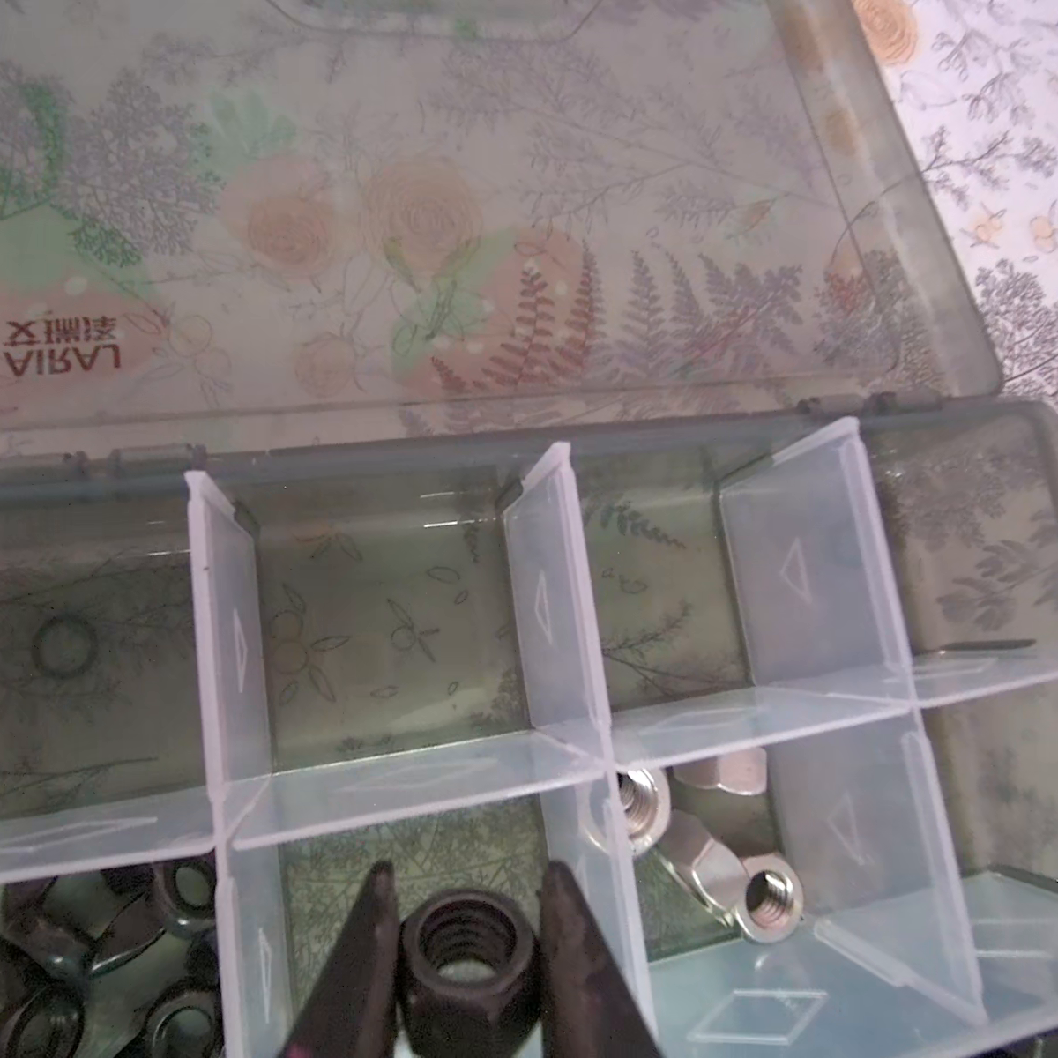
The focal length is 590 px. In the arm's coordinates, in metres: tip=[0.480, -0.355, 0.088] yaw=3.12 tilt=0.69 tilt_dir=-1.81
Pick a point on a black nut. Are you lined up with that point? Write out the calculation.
Black nut: at (465, 1016)
Going straight down, the gripper lands at: (469, 898)
Error right in the picture ≈ -0.004 m
Error up in the picture ≈ -0.006 m
Picture right, in the arm's axes = (cos(yaw), sin(yaw)) = (cos(3.12), sin(3.12)) = (-1.000, 0.022)
Picture up, in the arm's axes = (-sin(yaw), cos(yaw)) = (-0.022, -1.000)
Move = error right * picture right + error up * picture up = -0.004 * (-1.000, 0.022) + (-0.006) * (-0.022, -1.000) = (0.004, 0.006) m
Goal = tip + move = (0.480, -0.355) + (0.004, 0.006) = (0.484, -0.349) m
Distance to move = sqrt(0.004^2 + 0.006^2) = 0.007 m
Lined up (within 0.02 m)? 0.007 < 0.02, so yes
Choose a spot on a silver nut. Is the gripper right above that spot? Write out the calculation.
Silver nut: at (771, 909)
Going straight down, the gripper lands at: (469, 898)
Error right in the picture ≈ 0.096 m
Error up in the picture ≈ -0.025 m
Picture right, in the arm's axes = (cos(yaw), sin(yaw)) = (cos(3.12), sin(3.12)) = (-1.000, 0.022)
Picture up, in the arm's axes = (-sin(yaw), cos(yaw)) = (-0.022, -1.000)
Move = error right * picture right + error up * picture up = 0.096 * (-1.000, 0.022) + (-0.025) * (-0.022, -1.000) = (-0.095, 0.027) m
Goal = tip + move = (0.480, -0.355) + (-0.095, 0.027) = (0.385, -0.328) m
Distance to move = sqrt((-0.095)^2 + 0.027^2) = 0.099 m
Lined up (within 0.02 m)? 0.099 >= 0.02, so no
